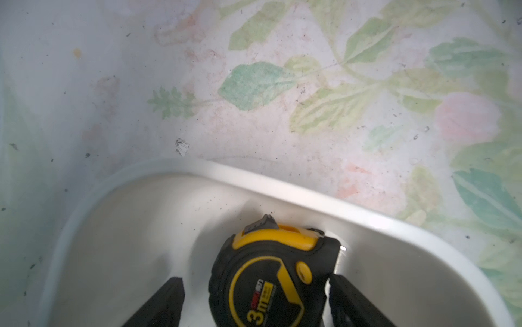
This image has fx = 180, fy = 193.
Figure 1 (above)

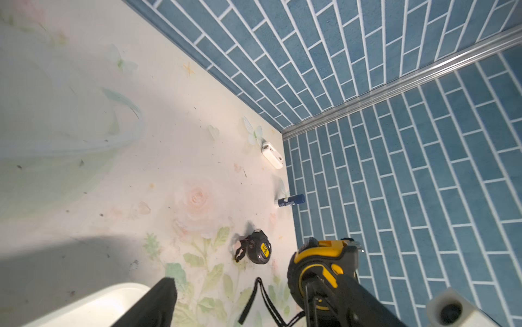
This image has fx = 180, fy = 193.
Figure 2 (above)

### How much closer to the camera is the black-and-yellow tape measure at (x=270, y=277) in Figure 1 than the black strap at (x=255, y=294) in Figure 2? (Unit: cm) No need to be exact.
34 cm

